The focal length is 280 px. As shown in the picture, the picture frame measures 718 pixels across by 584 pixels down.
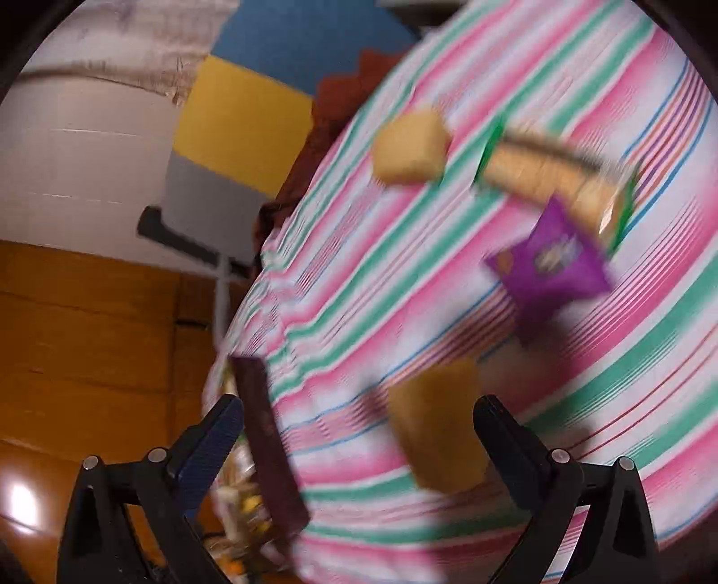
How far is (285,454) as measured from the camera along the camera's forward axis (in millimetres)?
300

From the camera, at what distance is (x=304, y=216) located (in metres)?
0.361

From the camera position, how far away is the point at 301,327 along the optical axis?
0.308 metres

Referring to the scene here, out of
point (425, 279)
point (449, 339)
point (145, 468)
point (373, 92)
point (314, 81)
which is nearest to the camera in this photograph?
point (145, 468)

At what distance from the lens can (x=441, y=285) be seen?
179mm

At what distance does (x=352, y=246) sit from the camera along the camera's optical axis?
26.7cm

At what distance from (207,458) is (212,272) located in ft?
5.712

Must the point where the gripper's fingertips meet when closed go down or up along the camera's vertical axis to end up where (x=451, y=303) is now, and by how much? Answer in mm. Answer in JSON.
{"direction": "up", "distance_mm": 44}

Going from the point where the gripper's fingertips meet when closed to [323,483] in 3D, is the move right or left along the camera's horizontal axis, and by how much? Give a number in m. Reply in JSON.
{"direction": "left", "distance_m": 0.035}

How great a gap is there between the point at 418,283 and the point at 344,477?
0.175 m

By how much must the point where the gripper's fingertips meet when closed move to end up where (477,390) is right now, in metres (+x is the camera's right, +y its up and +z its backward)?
(0.062, -0.003, -0.003)

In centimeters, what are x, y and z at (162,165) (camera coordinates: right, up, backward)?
(-87.5, 67.1, -87.3)

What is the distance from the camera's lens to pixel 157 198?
100.5cm

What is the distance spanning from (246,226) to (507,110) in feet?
3.366

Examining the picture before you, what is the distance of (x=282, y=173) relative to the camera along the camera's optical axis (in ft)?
2.681

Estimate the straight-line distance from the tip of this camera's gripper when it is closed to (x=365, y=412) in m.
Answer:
0.095

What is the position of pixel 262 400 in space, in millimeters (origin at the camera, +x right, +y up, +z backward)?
(-131, -118, -353)

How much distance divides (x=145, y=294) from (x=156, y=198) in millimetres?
545

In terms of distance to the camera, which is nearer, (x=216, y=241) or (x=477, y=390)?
(x=477, y=390)

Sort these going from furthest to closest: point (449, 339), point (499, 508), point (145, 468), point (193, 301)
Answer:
point (193, 301) → point (449, 339) → point (499, 508) → point (145, 468)

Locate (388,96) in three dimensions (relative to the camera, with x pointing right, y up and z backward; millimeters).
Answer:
(36, 251, -244)

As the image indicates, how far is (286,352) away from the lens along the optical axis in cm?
33.2

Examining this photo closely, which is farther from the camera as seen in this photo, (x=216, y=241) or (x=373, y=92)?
(x=216, y=241)

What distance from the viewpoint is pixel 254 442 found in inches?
11.48

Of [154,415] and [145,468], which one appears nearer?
[145,468]

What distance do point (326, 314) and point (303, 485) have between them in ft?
0.633

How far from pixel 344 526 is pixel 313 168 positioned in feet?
2.468
